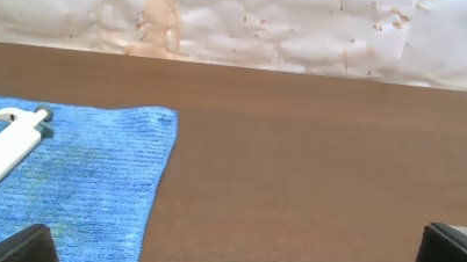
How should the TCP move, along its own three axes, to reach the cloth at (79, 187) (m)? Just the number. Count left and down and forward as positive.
[0.147, 0.141, 0.193]
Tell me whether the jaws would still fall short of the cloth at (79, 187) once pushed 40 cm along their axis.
no
